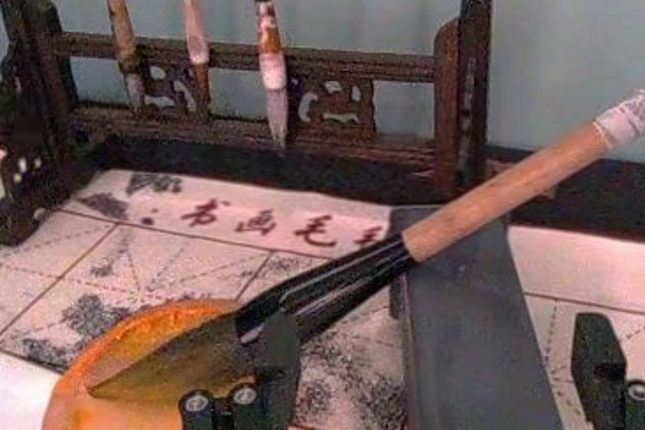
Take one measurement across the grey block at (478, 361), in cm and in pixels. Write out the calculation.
Physical size ≈ 4.5 cm
Opposite edges: (406, 382), (538, 345)
Apparent size = √((538 − 406)² + (382 − 345)²) = 137 px
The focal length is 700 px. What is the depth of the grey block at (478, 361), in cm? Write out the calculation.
Distance = focal length × physical size / apparent size = 700 × 4.5 / 137 = 23.0 cm
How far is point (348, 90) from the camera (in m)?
0.351
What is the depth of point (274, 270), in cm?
36.3
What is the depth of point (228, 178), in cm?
43.8
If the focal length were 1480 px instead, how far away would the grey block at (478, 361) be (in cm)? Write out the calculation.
Distance = focal length × physical size / apparent size = 1480 × 4.5 / 137 = 48.6 cm
